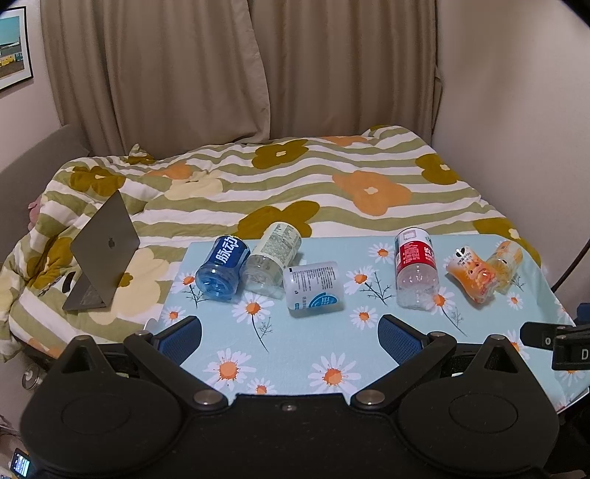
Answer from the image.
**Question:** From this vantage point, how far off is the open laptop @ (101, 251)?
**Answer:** 0.617 meters

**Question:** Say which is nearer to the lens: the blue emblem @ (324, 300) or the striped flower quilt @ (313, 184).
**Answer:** The blue emblem

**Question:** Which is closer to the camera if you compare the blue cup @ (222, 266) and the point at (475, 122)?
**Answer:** The blue cup @ (222, 266)

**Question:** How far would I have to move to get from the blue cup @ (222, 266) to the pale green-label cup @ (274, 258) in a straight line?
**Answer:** 0.075 meters

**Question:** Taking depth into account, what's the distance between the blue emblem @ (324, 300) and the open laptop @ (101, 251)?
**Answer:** 0.613 meters

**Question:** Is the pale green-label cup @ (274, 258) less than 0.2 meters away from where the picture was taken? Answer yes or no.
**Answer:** No

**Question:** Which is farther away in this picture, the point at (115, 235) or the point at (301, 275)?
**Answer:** The point at (115, 235)

